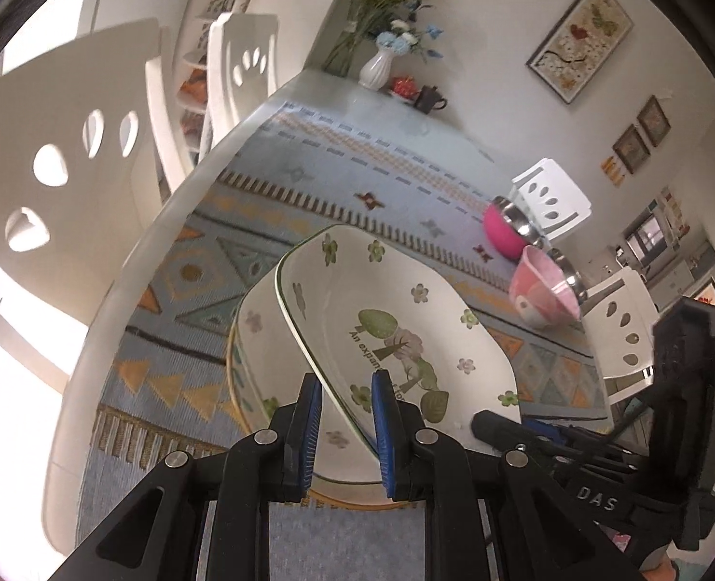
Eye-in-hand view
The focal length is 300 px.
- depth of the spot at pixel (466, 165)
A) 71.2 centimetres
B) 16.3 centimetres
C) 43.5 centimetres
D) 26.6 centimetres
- A)
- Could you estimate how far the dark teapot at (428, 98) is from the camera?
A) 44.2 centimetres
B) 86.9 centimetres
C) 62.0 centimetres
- B)
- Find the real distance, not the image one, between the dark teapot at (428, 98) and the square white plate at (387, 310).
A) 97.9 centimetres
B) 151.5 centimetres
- A)
